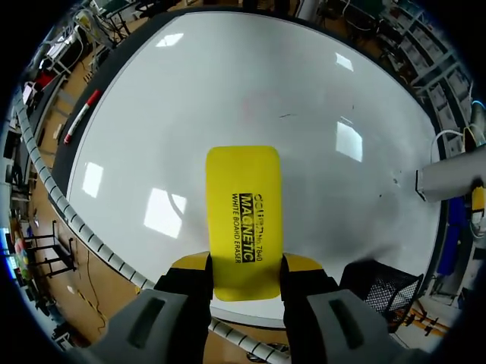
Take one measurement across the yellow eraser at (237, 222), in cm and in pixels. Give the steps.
True span ~ 4.3 cm
Opposite edges: (208, 224), (281, 221)
Span in pixels = sqrt((281 - 208)**2 + (224 - 221)**2) = 73 px
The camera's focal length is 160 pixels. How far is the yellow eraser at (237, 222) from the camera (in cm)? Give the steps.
Depth = focal length * true span / span in pixels = 160 * 4.3 / 73 = 9.4 cm
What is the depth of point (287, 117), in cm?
18.5
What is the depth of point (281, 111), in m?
0.185
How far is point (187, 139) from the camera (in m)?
0.176
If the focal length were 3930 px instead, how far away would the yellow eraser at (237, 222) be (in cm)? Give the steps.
Depth = focal length * true span / span in pixels = 3930 * 4.3 / 73 = 231.5 cm
